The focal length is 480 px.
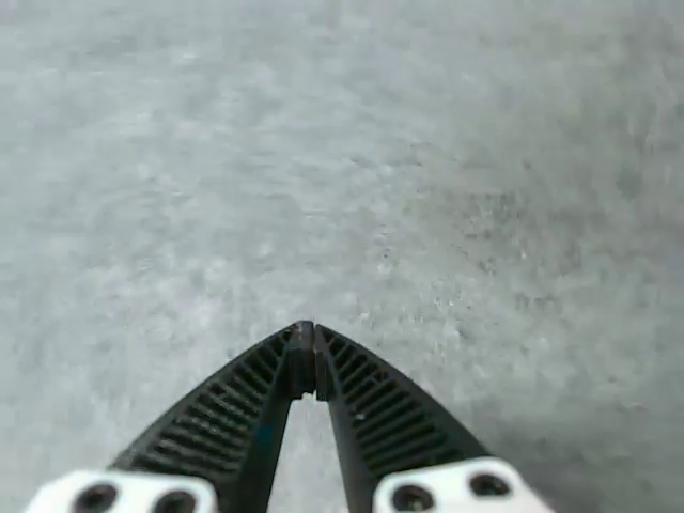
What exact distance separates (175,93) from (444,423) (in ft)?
0.621

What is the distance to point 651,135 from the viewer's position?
0.652ft

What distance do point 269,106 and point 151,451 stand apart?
6.46 inches

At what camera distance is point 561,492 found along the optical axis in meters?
0.211

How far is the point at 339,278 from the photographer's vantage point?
0.216 meters

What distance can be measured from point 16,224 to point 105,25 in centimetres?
10.4

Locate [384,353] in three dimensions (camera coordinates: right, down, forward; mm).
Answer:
(24, 45, 216)

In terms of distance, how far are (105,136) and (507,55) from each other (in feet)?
0.595

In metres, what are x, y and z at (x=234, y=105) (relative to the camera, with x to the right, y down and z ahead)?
(-0.043, -0.065, 0.217)

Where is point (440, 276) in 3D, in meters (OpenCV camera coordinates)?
(0.048, 0.011, 0.211)

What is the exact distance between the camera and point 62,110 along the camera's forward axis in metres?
0.228

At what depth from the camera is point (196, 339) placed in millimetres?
226

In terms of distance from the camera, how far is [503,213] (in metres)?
0.206

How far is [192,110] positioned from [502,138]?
13.6 centimetres

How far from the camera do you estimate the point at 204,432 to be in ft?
0.292

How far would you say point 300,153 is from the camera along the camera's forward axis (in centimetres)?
21.5

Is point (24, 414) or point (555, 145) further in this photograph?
point (24, 414)

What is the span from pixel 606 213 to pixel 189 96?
186 mm

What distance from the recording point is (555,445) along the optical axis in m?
0.210
